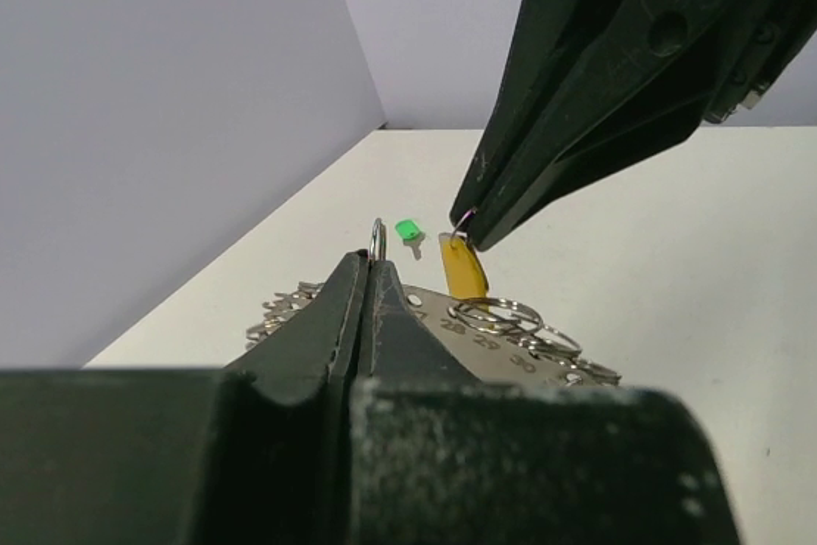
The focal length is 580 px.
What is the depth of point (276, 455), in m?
0.05
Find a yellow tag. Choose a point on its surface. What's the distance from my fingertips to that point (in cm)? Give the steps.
Where the fingertips would meet: at (370, 270), depth ≈ 14.9 cm
Yellow tag: at (467, 279), depth ≈ 17.4 cm
Forward = object depth − fingertip depth = 17.4 − 14.9 = 2.5 cm
Right of the fingertips ≈ 2.8 cm
Down from the fingertips ≈ 0.5 cm
Straight-line distance = √(forward² + right² + down²) = √(2.5² + 2.8² + 0.5²) = 3.8 cm
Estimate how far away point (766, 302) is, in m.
0.44
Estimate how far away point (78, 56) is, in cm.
63.8
